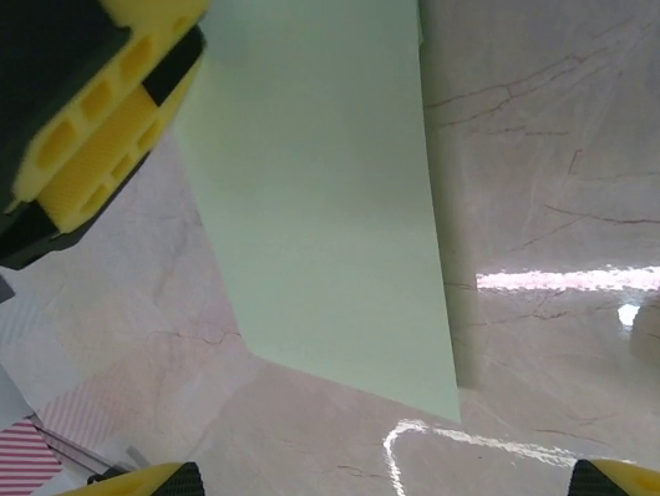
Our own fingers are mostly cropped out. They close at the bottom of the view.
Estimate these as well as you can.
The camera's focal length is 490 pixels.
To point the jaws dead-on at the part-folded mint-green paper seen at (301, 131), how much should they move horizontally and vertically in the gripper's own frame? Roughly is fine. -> 2 cm left / 6 cm up.
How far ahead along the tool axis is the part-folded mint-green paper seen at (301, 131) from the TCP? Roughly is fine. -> 6 cm.
